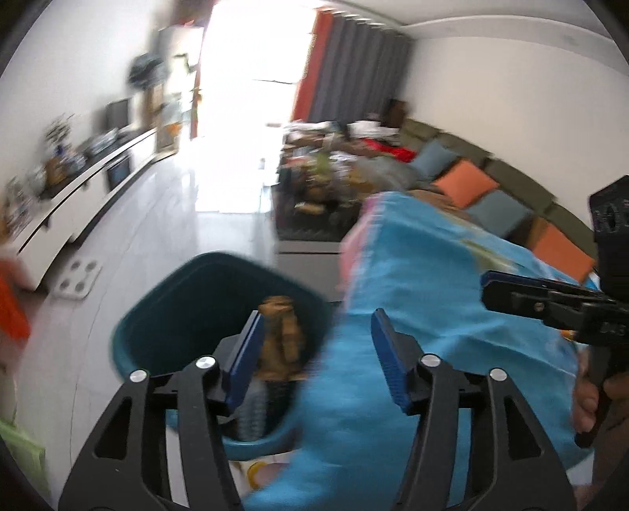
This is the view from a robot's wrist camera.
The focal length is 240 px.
Between point x=240, y=151 and the teal bin at x=165, y=314, the object deeper in the scene is point x=240, y=151.
The straight-line distance between the teal bin at x=165, y=314 and the brown wrapper at x=281, y=346 is 0.134 m.
In terms of distance to the camera, between the brown wrapper at x=281, y=346 and point x=323, y=100 the larger belongs to point x=323, y=100.
The straight-line distance between point x=392, y=366 and point x=198, y=77 is 3.547 m.
Ranking point x=181, y=140 and point x=210, y=368 by depth, the farther comes out as point x=181, y=140.
In the comparison between point x=109, y=234 and point x=392, y=366, the closer to the camera is point x=392, y=366.
